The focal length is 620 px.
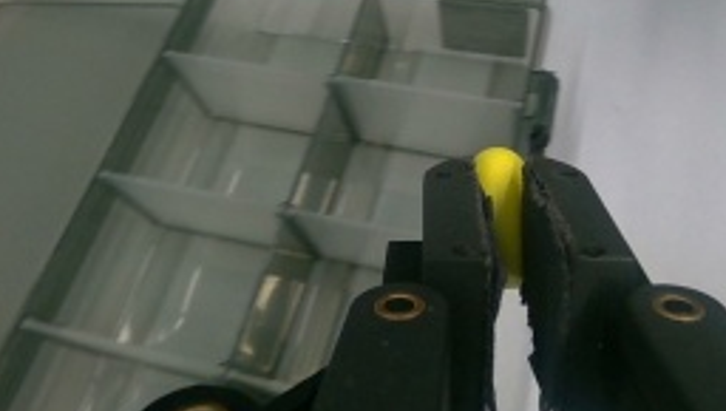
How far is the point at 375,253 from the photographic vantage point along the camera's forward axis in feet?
0.675

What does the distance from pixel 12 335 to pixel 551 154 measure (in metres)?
0.184

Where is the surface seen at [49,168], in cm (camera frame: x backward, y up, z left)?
(-26.3, 1.5, 12.3)

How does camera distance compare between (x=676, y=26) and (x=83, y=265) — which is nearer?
(x=83, y=265)

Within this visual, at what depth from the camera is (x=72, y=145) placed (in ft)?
0.870

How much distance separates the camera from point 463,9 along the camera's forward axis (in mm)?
225

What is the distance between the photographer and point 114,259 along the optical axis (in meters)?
0.241

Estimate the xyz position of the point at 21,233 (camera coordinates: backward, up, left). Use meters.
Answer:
(-0.252, -0.010, 0.128)

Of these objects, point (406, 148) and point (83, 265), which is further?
point (406, 148)

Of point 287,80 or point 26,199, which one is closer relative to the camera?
point 287,80

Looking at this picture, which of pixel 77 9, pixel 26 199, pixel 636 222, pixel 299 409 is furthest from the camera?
pixel 77 9

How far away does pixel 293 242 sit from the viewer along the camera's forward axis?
0.669ft

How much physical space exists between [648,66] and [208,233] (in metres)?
0.184

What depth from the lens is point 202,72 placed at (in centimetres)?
22.8

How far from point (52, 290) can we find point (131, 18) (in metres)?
0.133

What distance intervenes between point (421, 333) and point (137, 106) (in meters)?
0.183

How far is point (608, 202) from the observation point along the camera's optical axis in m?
0.216

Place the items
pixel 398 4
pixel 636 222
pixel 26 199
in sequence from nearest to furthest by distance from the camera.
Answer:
pixel 636 222 < pixel 398 4 < pixel 26 199

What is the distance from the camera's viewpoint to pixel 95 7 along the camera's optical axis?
28.7 cm

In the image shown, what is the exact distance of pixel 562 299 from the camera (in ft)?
0.234

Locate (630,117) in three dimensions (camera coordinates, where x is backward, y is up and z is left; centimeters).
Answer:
(-22.7, 3.4, -10.4)

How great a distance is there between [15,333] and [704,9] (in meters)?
0.275

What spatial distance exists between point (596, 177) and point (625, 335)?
0.167 metres
